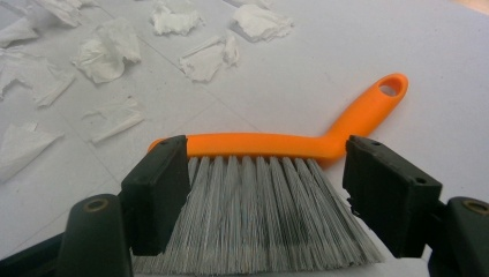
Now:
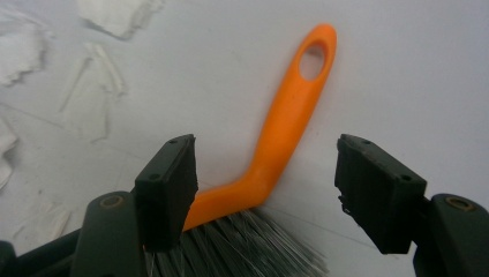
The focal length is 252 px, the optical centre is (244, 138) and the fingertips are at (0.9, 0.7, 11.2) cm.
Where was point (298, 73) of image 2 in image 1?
[377, 90]
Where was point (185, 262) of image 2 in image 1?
[236, 180]
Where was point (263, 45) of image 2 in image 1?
[350, 74]
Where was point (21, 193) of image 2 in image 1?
[114, 92]
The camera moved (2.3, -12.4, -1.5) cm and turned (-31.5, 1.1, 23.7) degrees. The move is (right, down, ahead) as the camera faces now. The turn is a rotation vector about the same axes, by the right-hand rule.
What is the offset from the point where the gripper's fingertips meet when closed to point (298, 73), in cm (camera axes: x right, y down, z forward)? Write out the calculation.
Same point in image 1: (377, 90)
Lens distortion: small
Without the rotation = (377, 90) rotated by (31.5, -1.1, -23.7) degrees = (346, -166)
Shift in y = -166 - 73 = -239 px
Pixels from centre = -166 - 138 = -304 px
Depth = (focal length * move down - pixels from centre * move ahead) / shift = (252 * (-12.4) - (-304) * (-1.5)) / (-239) = (-3124.8 - 456) / (-239) = -3580.8 / (-239) = 15.0 cm
Right of the camera = (x - centre x) * depth / focal length = (298 - 244) * 15.0 / 252 = 3.2 cm
Down from the camera = (y - centre y) * depth / focal length = (73 - 138) * 15.0 / 252 = -3.9 cm
From the fingertips = (right, down, depth) - fingertips = (3.2, -3.9, 15.0) - (0.9, 0.7, 11.2) = (2.3, -4.6, 3.8) cm
Between the fingers? no
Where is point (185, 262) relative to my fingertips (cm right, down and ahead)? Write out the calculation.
Same point in image 1: (236, 180)
Lens distortion: small
Without the rotation = (236, 180) rotated by (31.5, -1.1, -23.7) degrees = (219, 41)
Shift in y = 41 - 262 = -221 px
Pixels from centre = 41 - 138 = -97 px
Depth = (focal length * move down - pixels from centre * move ahead) / shift = (252 * (-12.4) - (-97) * (-1.5)) / (-221) = (-3124.8 - 145.5) / (-221) = -3270.3 / (-221) = 14.8 cm
Right of the camera = (x - centre x) * depth / focal length = (185 - 244) * 14.8 / 252 = -3.5 cm
Down from the camera = (y - centre y) * depth / focal length = (262 - 138) * 14.8 / 252 = 7.3 cm
From the fingertips = (right, down, depth) - fingertips = (-3.5, 7.3, 14.8) - (0.9, 0.7, 11.2) = (-4.4, 6.6, 3.6) cm
Between the fingers? no
